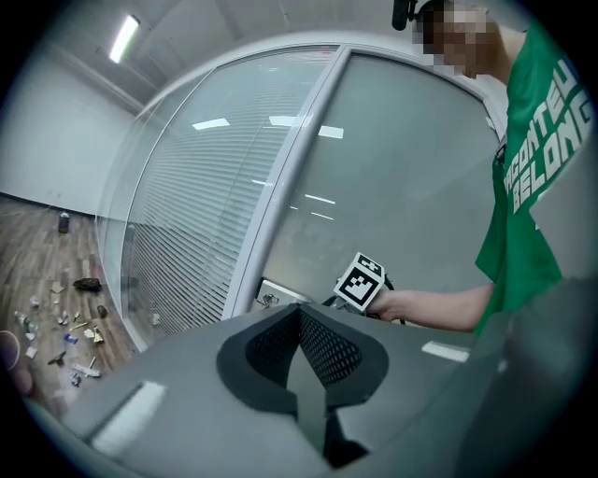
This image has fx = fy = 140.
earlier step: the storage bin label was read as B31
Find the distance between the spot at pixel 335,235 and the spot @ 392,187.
20.8 cm
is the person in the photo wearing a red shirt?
no, it's green
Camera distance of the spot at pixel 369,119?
36.0 cm
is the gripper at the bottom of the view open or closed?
the gripper looks open, with a gap between its fingers.
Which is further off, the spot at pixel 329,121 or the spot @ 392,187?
the spot at pixel 329,121
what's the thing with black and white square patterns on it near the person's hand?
a cube with printed markers
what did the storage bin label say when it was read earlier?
B31
